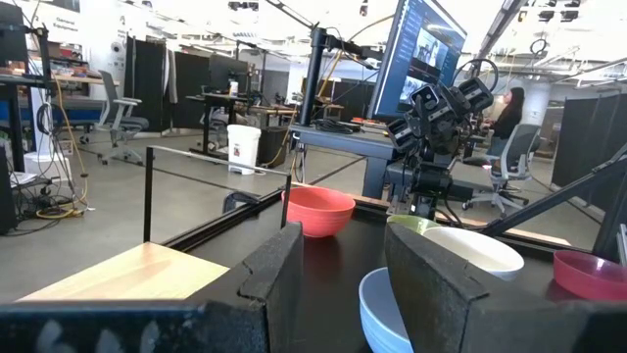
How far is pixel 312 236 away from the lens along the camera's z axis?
617 mm

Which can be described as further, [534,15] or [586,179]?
[534,15]

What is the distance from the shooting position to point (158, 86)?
189.09 inches

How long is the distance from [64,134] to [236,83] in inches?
91.97

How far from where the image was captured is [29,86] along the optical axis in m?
2.599

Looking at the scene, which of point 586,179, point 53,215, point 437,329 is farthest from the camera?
point 53,215

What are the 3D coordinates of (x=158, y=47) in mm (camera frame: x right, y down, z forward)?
(-2370, -1982, 4722)

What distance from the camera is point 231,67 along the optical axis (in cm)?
501.5

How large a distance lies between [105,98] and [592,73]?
6.743 metres

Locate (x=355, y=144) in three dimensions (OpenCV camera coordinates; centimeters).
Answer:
(14.5, -13.1, 118.6)

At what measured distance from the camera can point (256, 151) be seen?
438.8 cm

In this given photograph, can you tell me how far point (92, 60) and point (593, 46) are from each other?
696.2 centimetres

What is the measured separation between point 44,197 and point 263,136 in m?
2.577

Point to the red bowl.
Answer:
[318, 208]

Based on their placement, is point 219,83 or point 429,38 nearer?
point 429,38

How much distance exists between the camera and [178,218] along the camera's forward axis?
2739 mm

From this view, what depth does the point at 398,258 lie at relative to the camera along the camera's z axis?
0.091 metres

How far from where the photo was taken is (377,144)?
45.01 inches
